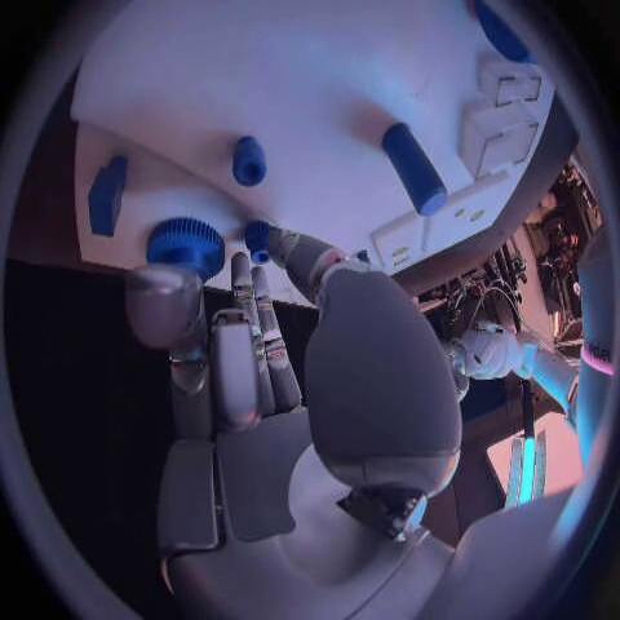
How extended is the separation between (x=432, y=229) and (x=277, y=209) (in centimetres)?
17.6

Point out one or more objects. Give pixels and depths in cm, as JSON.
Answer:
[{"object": "blue toothed gear", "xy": [184, 244], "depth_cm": 9.4}]

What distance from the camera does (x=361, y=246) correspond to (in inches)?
7.21

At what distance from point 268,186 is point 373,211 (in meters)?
0.091

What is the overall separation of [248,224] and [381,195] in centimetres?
9.7

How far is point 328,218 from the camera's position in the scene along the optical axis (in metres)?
0.127

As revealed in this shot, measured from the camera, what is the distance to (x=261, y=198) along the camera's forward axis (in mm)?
91

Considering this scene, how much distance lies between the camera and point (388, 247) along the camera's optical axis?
7.17 inches

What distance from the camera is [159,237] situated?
82mm

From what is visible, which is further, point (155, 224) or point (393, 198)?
point (393, 198)

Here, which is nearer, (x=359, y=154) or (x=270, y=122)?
(x=270, y=122)

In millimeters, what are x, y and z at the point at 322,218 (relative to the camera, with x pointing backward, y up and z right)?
(-125, 56, 13)

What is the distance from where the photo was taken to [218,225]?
10.5 centimetres

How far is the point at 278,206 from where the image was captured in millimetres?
101

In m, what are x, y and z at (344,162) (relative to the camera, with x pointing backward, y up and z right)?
(-0.079, 0.063, 0.020)

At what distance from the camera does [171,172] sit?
0.196 ft

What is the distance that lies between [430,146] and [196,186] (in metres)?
0.134
